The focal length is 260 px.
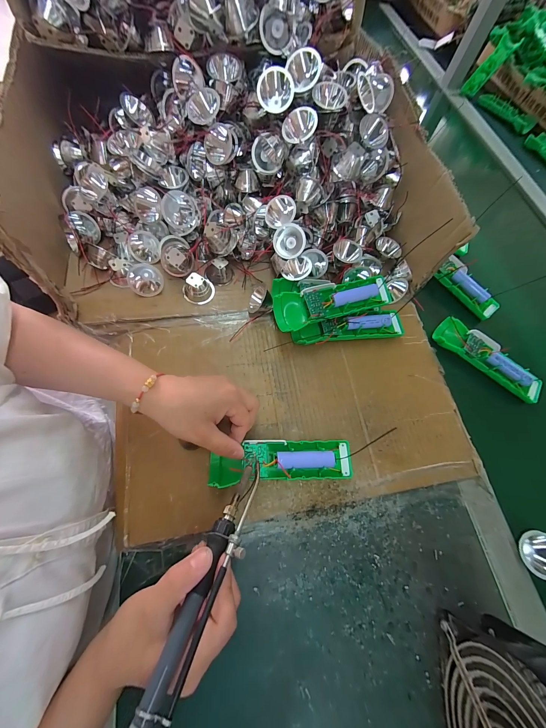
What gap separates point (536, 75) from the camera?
53.5cm

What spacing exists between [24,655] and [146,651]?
0.233 ft

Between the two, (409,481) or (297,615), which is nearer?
(297,615)

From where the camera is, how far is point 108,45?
0.292m

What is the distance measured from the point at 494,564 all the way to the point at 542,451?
1.747ft

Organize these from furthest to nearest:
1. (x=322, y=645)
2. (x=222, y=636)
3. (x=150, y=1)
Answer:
(x=150, y=1), (x=322, y=645), (x=222, y=636)

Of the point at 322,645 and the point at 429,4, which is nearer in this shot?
the point at 322,645

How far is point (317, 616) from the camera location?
26.3 cm

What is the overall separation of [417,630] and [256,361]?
1.075 feet

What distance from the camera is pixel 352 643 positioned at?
0.255 m

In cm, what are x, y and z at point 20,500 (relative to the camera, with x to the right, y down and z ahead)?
(-17.4, 9.4, 18.2)

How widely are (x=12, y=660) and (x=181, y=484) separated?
15.6cm

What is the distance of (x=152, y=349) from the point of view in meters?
0.351

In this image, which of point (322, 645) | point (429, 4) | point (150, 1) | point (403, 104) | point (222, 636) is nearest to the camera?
point (222, 636)

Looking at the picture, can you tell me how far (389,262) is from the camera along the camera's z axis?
15.63 inches

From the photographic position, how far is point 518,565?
0.277 meters

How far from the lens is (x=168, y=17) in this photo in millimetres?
292

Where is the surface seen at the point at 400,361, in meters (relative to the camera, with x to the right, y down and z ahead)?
(0.177, -0.004, 0.366)

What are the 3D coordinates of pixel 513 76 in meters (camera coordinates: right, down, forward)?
(0.514, -0.614, 0.564)

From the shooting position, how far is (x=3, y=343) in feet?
0.728

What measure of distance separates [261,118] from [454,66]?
0.626 meters

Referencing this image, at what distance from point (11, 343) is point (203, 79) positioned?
367mm

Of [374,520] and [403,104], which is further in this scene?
[403,104]
